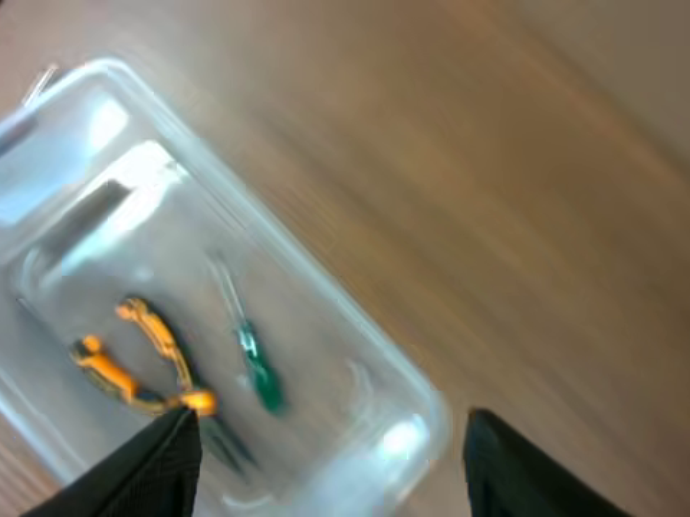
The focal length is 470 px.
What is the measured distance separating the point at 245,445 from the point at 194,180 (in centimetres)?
22.3

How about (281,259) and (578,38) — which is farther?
(578,38)

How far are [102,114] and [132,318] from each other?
0.519 ft

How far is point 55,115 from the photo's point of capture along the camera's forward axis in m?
0.30

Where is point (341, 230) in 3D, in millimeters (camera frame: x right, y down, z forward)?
(-3, -24, 404)

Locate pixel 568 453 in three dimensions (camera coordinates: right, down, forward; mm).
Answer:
(190, 165, 398)

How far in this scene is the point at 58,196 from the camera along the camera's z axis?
1.213 ft

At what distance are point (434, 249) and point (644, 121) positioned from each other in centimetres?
24.8

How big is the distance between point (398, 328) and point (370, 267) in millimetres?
57

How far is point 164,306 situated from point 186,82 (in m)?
0.20

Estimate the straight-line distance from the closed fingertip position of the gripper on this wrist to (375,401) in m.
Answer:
0.30

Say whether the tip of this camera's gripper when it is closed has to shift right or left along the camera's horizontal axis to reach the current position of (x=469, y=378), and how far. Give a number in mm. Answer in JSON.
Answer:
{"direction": "right", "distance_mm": 108}

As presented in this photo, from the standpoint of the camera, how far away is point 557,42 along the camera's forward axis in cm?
45.4

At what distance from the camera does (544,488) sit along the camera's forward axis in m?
0.06

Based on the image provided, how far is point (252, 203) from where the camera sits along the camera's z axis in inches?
15.69

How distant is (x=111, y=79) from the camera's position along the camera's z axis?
303mm

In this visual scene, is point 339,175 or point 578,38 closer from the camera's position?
point 339,175

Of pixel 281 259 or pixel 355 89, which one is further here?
pixel 355 89

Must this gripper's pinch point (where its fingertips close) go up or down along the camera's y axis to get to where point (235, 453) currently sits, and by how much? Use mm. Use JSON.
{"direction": "down", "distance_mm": 119}

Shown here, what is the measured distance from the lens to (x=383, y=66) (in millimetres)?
433

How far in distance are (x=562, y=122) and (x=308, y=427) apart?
36.3 centimetres

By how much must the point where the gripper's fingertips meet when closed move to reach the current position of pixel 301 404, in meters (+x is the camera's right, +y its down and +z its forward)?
(-0.033, 0.084, 0.282)

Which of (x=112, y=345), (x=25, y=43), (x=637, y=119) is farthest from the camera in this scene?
(x=637, y=119)

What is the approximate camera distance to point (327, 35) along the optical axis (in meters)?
0.43

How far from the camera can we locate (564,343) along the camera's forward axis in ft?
1.35

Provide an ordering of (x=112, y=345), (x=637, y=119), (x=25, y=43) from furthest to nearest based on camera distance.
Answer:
1. (x=637, y=119)
2. (x=25, y=43)
3. (x=112, y=345)

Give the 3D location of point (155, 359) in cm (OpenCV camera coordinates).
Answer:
(-15.1, 8.1, 36.8)
